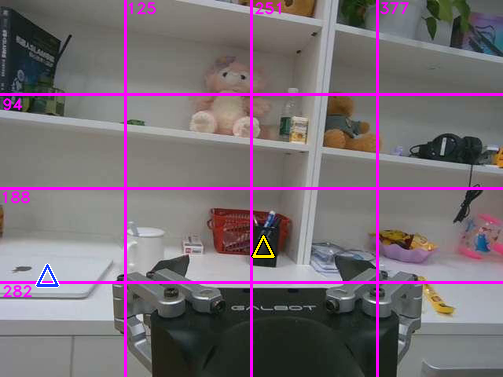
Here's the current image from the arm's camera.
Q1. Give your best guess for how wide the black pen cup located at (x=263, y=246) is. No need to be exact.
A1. 0.07 m

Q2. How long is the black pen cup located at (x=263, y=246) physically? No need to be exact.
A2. 0.11 m

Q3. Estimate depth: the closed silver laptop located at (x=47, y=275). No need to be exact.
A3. 0.61 m

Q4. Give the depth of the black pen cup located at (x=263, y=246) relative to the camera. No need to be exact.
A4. 0.84 m

